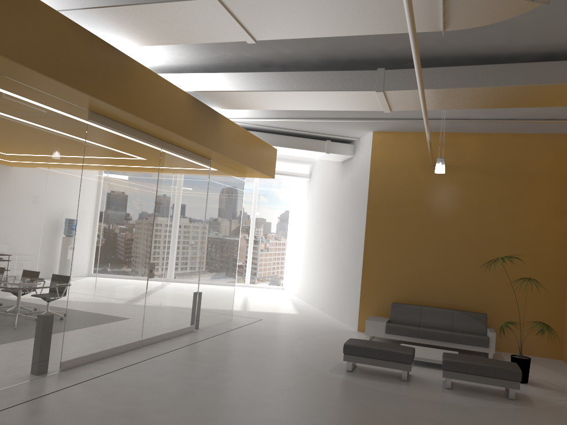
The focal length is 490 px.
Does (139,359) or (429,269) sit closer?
(139,359)

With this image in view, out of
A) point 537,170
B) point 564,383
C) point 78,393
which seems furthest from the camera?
point 537,170

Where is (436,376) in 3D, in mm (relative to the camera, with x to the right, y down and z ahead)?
(2328, 2497, 7468)

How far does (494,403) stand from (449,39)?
4662mm

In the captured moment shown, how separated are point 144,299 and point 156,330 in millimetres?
713

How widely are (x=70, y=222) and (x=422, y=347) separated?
6.31 m

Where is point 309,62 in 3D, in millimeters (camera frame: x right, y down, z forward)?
(389, -2213, 7254)

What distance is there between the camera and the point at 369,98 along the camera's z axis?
713cm

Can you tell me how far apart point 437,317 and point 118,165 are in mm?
6848

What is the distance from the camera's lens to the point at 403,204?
10798 millimetres

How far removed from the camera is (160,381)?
19.8 feet

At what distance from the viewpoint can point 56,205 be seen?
5.82 m

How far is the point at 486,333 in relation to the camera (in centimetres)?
960

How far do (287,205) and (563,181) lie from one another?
10.6 m

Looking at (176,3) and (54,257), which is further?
(54,257)

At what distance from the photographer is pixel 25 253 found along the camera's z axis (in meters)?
5.44

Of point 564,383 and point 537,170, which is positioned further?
point 537,170

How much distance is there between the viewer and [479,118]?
368 inches

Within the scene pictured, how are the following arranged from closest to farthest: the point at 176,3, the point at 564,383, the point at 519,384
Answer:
the point at 176,3
the point at 519,384
the point at 564,383

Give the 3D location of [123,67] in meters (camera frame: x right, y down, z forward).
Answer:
(-1.97, -1.80, 6.07)

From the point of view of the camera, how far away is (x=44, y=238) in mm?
5681

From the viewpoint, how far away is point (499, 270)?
10.1m

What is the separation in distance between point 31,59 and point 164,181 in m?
3.43
